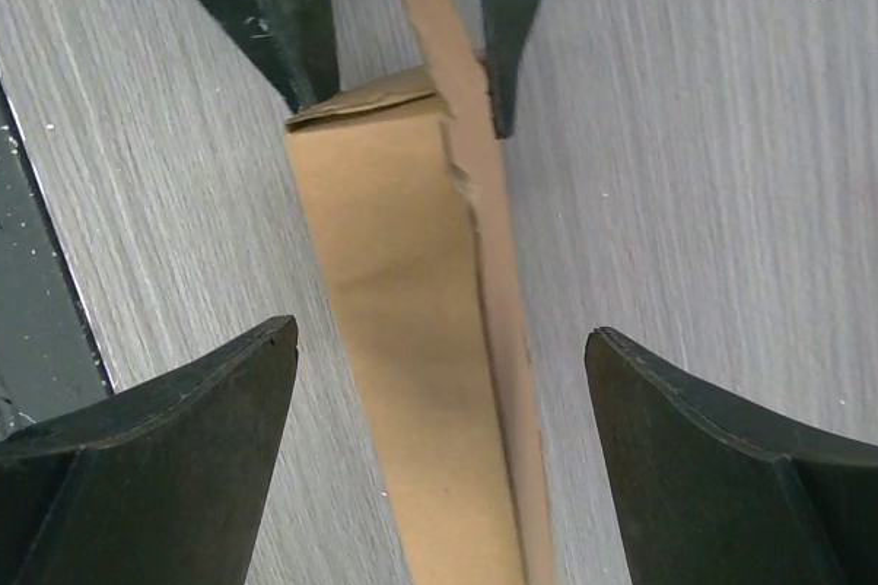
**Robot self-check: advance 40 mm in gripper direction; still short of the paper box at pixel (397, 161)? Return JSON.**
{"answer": false}

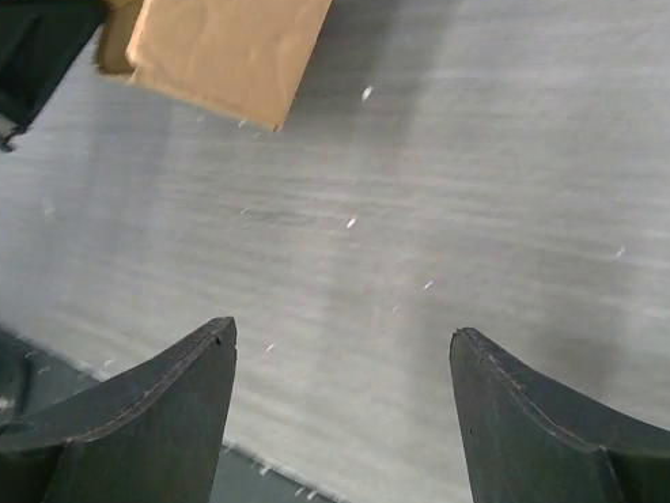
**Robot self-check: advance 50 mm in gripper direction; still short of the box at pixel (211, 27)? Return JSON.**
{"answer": true}

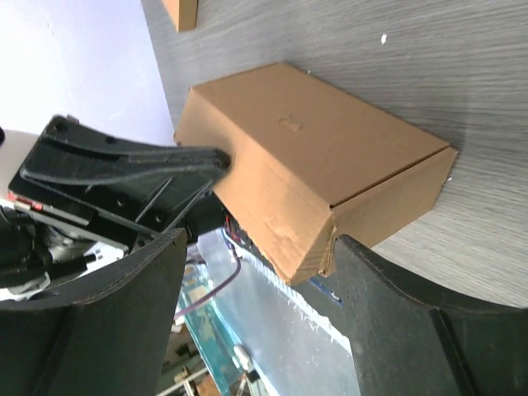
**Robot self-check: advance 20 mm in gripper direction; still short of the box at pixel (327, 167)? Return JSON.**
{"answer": true}

